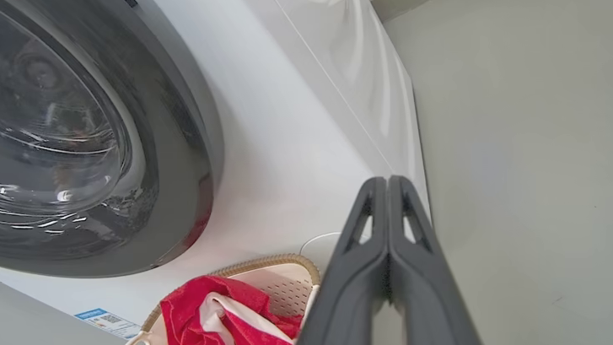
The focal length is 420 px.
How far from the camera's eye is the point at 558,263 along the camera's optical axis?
466 millimetres

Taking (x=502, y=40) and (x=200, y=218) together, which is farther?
(x=502, y=40)

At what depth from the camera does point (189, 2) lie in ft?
1.107

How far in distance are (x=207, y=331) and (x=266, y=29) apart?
0.356 m

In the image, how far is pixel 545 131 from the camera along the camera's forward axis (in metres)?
0.603

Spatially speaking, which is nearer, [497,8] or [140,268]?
[140,268]

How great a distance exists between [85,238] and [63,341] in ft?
2.028

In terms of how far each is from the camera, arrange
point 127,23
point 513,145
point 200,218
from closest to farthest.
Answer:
1. point 127,23
2. point 200,218
3. point 513,145

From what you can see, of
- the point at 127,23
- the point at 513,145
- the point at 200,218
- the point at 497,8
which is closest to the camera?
the point at 127,23

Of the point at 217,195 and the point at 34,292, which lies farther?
the point at 34,292

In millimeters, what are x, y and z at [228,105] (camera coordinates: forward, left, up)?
(403, 71, 64)

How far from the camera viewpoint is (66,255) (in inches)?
21.69

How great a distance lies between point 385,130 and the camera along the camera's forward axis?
55.5 cm

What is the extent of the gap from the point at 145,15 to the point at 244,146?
15.4cm

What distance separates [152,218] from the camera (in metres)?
0.478

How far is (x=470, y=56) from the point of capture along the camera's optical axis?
0.842 meters

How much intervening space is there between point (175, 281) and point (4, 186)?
243mm

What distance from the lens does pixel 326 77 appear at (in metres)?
0.425

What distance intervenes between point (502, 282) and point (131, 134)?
0.447 m

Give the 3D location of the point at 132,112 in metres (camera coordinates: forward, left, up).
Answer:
(0.383, 0.148, 0.052)

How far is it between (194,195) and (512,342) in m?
0.382

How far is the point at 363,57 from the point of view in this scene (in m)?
0.579

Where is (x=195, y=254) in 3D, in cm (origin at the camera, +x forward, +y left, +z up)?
(59.1, 14.6, -10.9)
